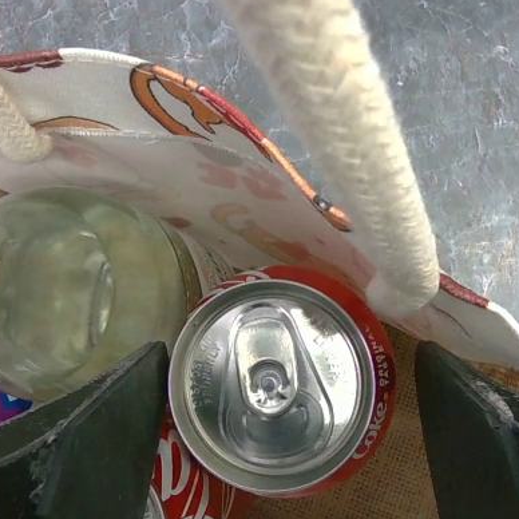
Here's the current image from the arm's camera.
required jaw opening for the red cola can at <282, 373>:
2.3 inches.
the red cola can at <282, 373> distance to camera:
5.2 inches.
